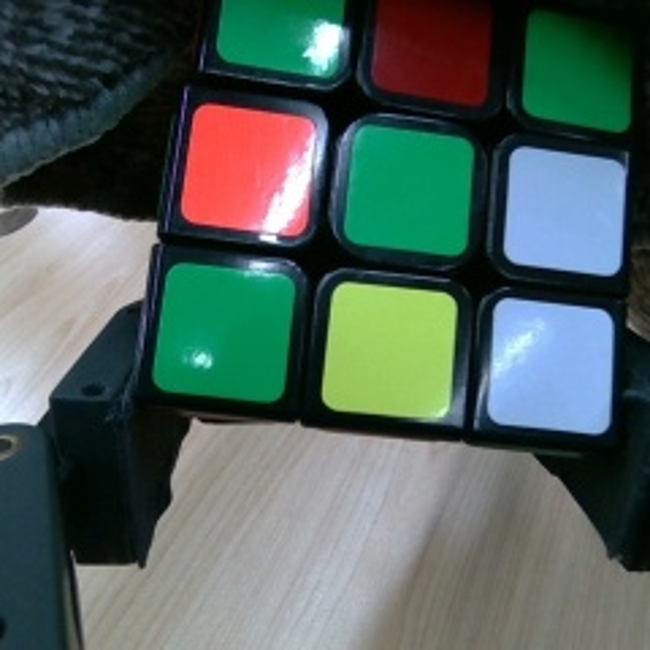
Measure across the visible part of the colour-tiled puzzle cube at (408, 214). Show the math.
Real span ≈ 6.1 cm
Edges: (163, 190), (627, 236)
Apparent span = sqrt((627 - 163)^2 + (236 - 190)^2) = 466 px
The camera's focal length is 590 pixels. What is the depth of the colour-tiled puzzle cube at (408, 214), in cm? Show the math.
Distance = focal length * real span / apparent span = 590 * 6.1 / 466 = 7.7 cm
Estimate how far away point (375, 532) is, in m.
0.200
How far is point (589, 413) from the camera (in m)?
0.076
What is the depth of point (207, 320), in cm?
7.5
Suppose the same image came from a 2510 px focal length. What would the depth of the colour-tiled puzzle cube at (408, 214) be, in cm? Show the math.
Distance = focal length * real span / apparent span = 2510 * 6.1 / 466 = 32.9 cm
